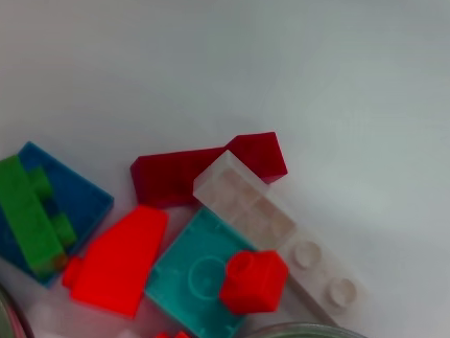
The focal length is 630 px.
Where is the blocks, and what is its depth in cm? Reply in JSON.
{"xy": [199, 242], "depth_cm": 19.5}
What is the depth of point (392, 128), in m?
0.233
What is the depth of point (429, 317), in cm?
21.2
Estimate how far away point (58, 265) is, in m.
0.183
